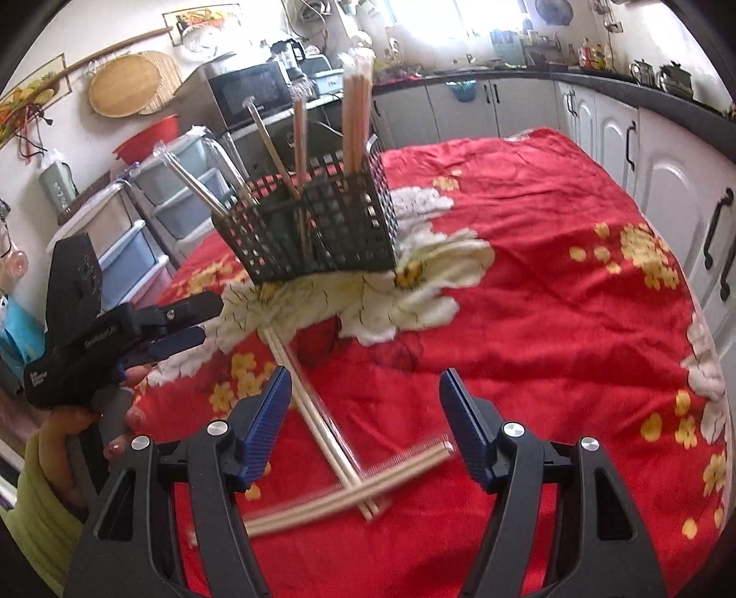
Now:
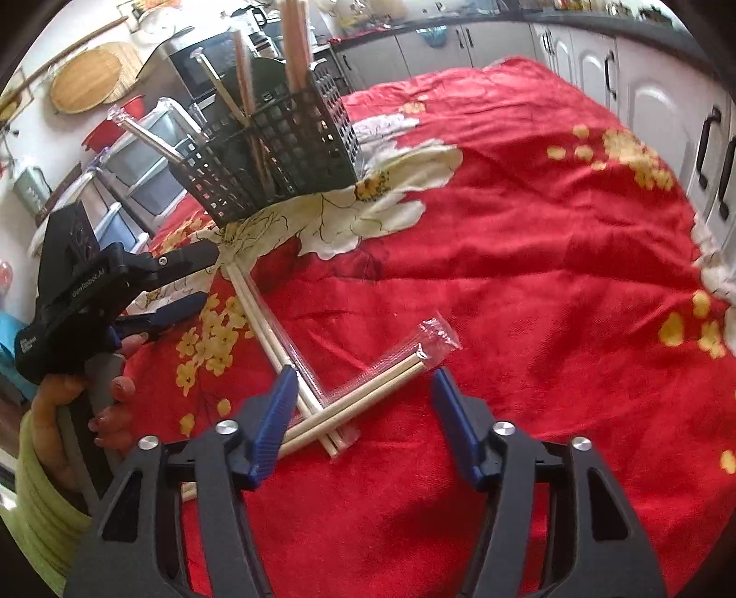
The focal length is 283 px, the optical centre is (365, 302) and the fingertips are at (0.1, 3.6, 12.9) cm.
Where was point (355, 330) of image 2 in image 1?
[392, 417]
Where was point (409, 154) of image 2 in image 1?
[445, 246]
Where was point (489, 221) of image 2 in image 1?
[513, 326]
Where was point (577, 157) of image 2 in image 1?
[596, 258]
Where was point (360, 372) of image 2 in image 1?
[396, 454]
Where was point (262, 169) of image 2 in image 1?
[305, 239]
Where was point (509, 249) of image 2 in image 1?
[527, 357]
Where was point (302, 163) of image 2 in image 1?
[346, 242]
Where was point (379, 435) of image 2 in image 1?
[409, 506]
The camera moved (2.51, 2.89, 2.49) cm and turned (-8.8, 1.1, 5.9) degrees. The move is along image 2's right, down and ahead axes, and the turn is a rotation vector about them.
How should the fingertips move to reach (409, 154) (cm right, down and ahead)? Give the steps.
Match in image 1: (445, 246)
Lens distortion: too large to triangulate
Depth ≈ 21.6 cm
Right of the camera ≈ 3.7 cm
Down from the camera ≈ -12.6 cm
Offset = (right, down, depth) - fingertips = (3.7, -12.6, 21.6) - (0.1, 3.6, 12.9) = (3.6, -16.2, 8.7) cm
Between the fingers? no
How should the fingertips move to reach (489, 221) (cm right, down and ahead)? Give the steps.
Match in image 1: (513, 326)
Lens distortion: too large to triangulate
Depth ≈ 16.2 cm
Right of the camera ≈ 7.8 cm
Down from the camera ≈ -5.2 cm
Offset = (right, down, depth) - fingertips = (7.8, -5.2, 16.2) - (0.1, 3.6, 12.9) = (7.7, -8.8, 3.3) cm
Between the fingers? no
